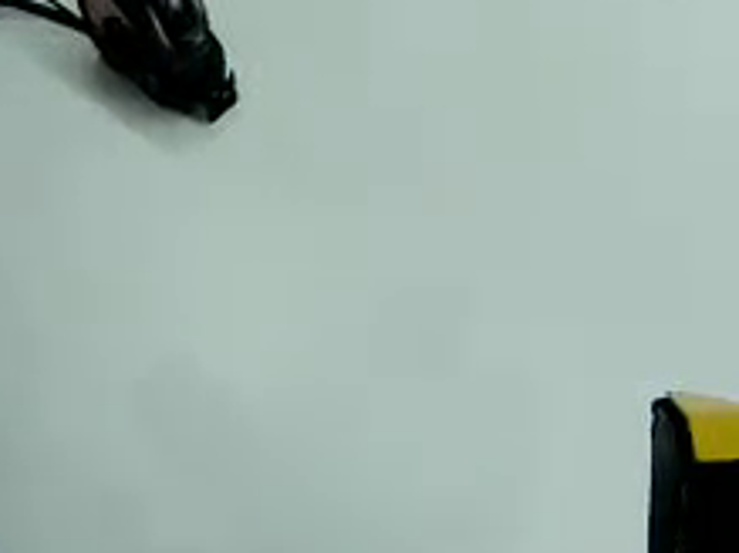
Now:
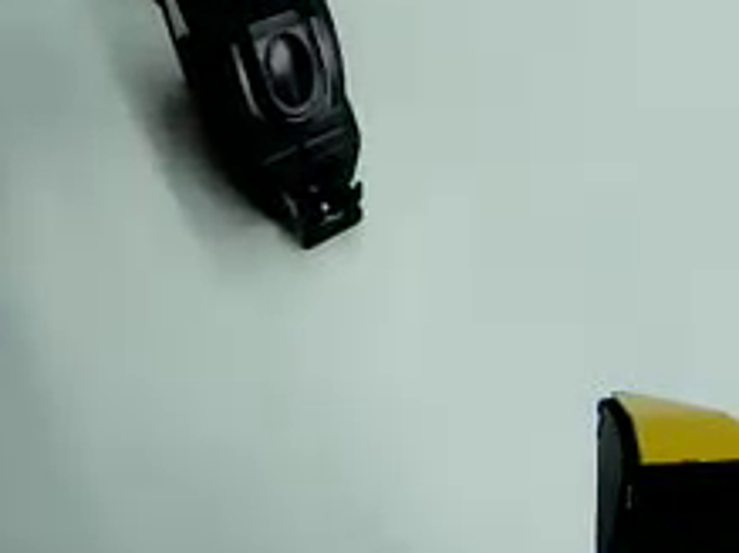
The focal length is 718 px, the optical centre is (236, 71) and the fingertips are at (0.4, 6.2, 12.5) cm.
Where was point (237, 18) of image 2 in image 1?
out of view
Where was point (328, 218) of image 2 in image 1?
[217, 99]
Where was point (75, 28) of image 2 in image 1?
[6, 53]
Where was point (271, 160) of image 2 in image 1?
[179, 69]
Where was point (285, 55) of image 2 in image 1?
[178, 1]
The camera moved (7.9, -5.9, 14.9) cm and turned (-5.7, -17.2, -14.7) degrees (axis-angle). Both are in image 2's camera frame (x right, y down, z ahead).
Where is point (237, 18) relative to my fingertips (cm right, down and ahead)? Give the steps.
Same point in image 1: out of view, so can't triangulate
Depth: about 21.8 cm
Right of the camera = (x - centre x) * depth / focal length = (237 - 236) * 21.8 / 718 = 0.0 cm
Down from the camera = (y - centre y) * depth / focal length = (18 - 71) * 21.8 / 718 = -1.6 cm
Offset = (right, down, depth) - fingertips = (0.0, -1.6, 21.8) - (0.4, 6.2, 12.5) = (-0.4, -7.8, 9.3) cm
Between the fingers? no
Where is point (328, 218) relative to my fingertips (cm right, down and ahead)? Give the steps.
Same point in image 1: (217, 99)
Lens distortion: small
With the camera's turn undone = (217, 99) rotated by (5.7, 17.2, 14.7) degrees = (438, 50)
Shift in y = 50 - 218 = -168 px
Pixels from centre = 50 - 71 = -21 px
Depth = (focal length * move down - pixels from centre * move ahead) / shift = (718 * (-5.9) - (-21) * 14.9) / (-168) = (-4236.2 - (-312.9)) / (-168) = -3923.3 / (-168) = 23.4 cm
Right of the camera = (x - centre x) * depth / focal length = (328 - 236) * 23.4 / 718 = 3.0 cm
Down from the camera = (y - centre y) * depth / focal length = (218 - 71) * 23.4 / 718 = 4.8 cm
Offset = (right, down, depth) - fingertips = (3.0, 4.8, 23.4) - (0.4, 6.2, 12.5) = (2.6, -1.4, 10.9) cm
Between the fingers? no
